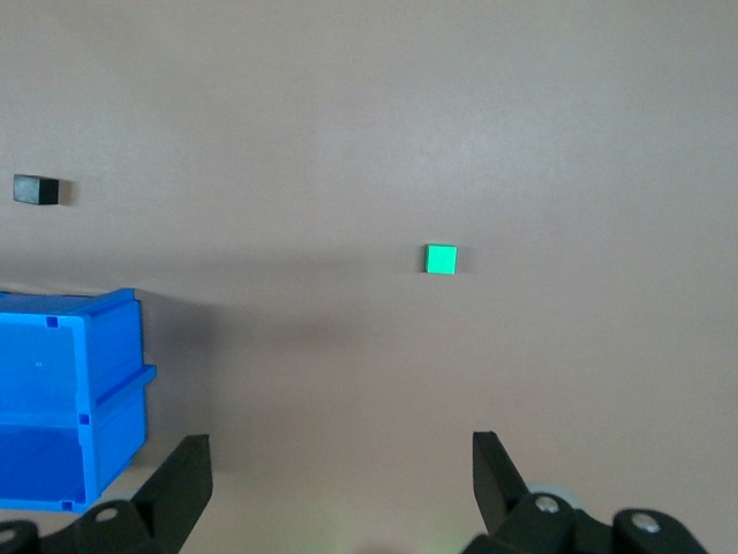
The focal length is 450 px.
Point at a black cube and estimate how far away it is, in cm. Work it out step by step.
Pixel: (38, 189)
Edge pixels: (34, 204), (37, 176)
Span in pixels = √((37 - 34)² + (204 - 176)²) = 28 px
Physical span ≈ 3.9 cm
Depth = focal length × physical span / span in pixels = 450 × 3.9 / 28 = 62.7 cm
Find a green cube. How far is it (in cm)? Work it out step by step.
Pixel: (439, 257)
Edge pixels: (426, 258), (456, 260)
Span in pixels = √((456 - 426)² + (260 - 258)²) = 30 px
Physical span ≈ 3.9 cm
Depth = focal length × physical span / span in pixels = 450 × 3.9 / 30 = 58.5 cm
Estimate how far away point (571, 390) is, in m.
0.633
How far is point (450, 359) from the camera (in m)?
0.634
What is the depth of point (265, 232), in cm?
61.4
